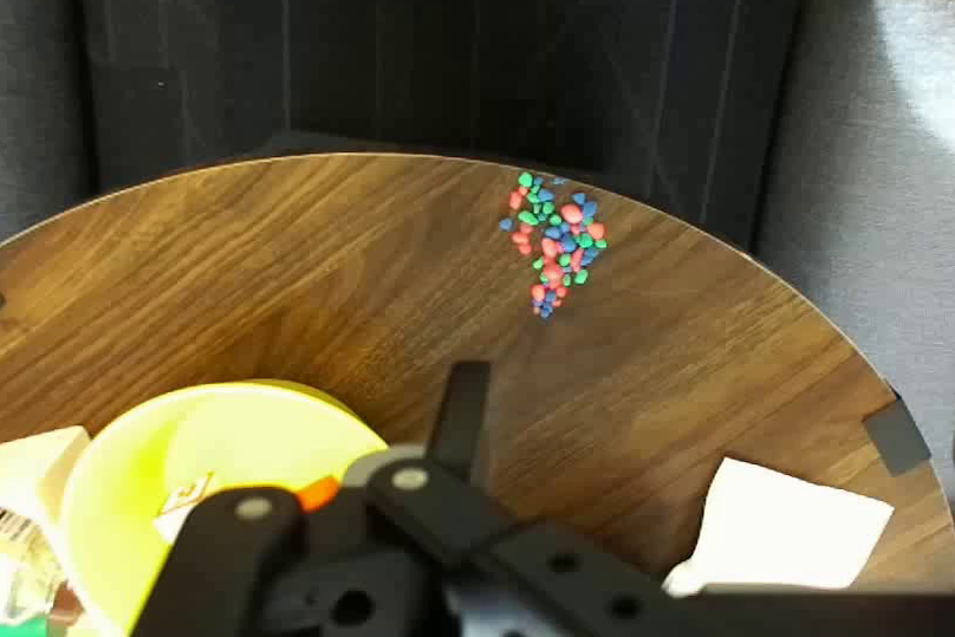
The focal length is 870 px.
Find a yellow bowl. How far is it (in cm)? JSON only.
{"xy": [264, 431], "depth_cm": 48.1}
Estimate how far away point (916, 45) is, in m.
1.082
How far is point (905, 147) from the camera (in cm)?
111.5
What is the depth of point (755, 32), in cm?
144.1
